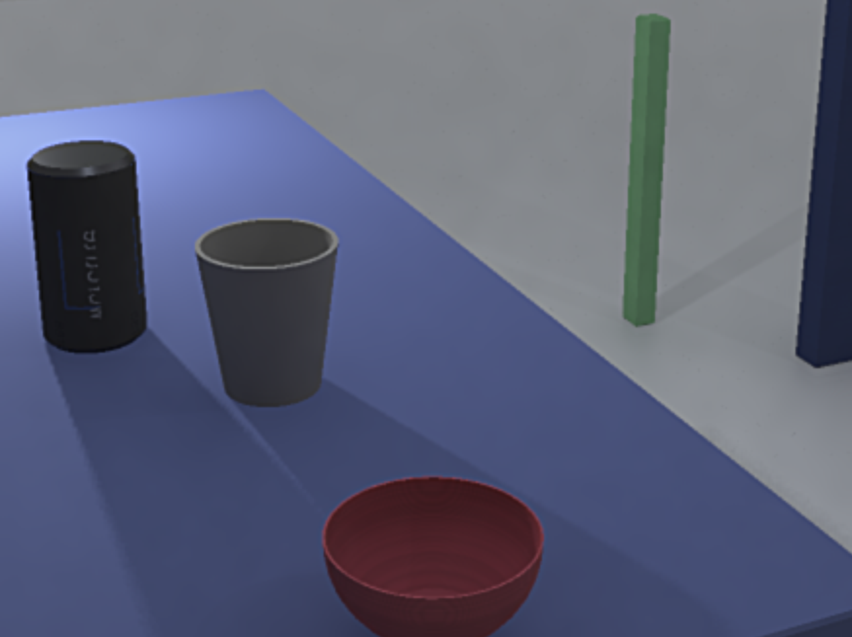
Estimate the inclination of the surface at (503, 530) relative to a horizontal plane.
About 70°
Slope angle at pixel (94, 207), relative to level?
About 90°
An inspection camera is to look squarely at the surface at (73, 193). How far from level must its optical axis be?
About 0°
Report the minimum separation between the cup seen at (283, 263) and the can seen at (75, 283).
About 2.6 inches
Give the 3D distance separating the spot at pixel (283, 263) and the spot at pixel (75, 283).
About 5.1 inches
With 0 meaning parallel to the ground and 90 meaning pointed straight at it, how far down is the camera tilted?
About 24°
